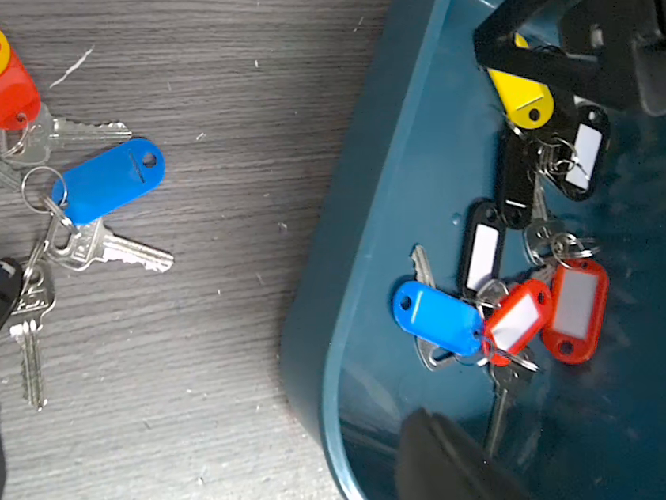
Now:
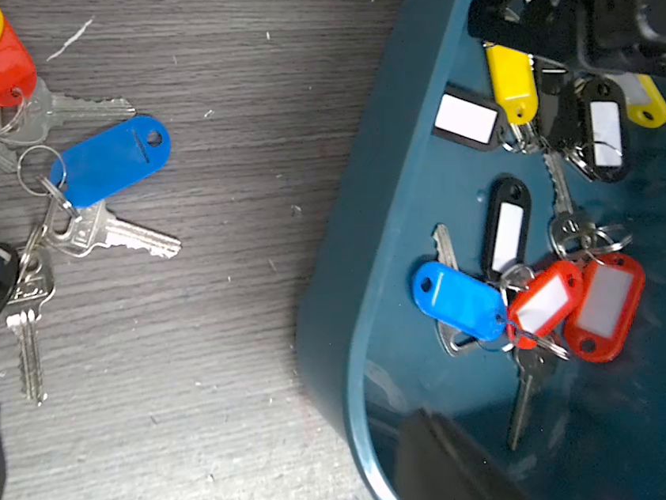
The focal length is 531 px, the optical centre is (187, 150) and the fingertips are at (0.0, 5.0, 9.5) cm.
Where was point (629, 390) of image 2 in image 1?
[598, 403]
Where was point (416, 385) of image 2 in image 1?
[396, 398]
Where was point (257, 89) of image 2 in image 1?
[246, 114]
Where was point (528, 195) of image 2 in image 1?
[503, 217]
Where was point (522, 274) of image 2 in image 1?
[496, 290]
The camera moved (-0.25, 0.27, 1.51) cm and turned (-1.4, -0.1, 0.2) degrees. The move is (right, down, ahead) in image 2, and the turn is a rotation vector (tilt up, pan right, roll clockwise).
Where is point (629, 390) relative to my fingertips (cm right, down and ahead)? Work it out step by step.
In image 1: (598, 403)
Lens distortion: small
With the camera's turn undone = (598, 403) rotated by (1.4, 0.1, -0.2) degrees = (596, 386)
Parallax in x = 596 − 629 = -33 px
Pixels from centre = 596 − 187 = 409 px
Depth = (focal length × move right − pixels from centre × move ahead) ÷ parallax = (531 × (-0.25) − 409 × 1.51) ÷ (-33) = (-132.75 − 617.59) ÷ (-33) = -750.34 ÷ (-33) = 22.7 cm
Right of the camera ≈ 18.9 cm
Down from the camera ≈ 9.7 cm
Offset = (right, down, depth) − fingertips = (18.9, 9.7, 22.7) − (0.0, 5.0, 9.5) = (18.9, 4.7, 13.2) cm
Is that point where the fingertips would close? no
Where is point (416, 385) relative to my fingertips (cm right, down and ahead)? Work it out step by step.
In image 1: (396, 398)
Lens distortion: small
With the camera's turn undone = (396, 398) rotated by (1.4, 0.1, -0.2) degrees = (396, 382)
Parallax in x = 396 − 416 = -20 px
Pixels from centre = 396 − 187 = 209 px
Depth = (focal length × move right − pixels from centre × move ahead) ÷ parallax = (531 × (-0.25) − 209 × 1.51) ÷ (-20) = (-132.75 − 315.59) ÷ (-20) = -448.34 ÷ (-20) = 22.4 cm
Right of the camera ≈ 9.6 cm
Down from the camera ≈ 9.3 cm
Offset = (right, down, depth) − fingertips = (9.6, 9.3, 22.4) − (0.0, 5.0, 9.5) = (9.6, 4.3, 12.9) cm
Is that point where the fingertips would close? no
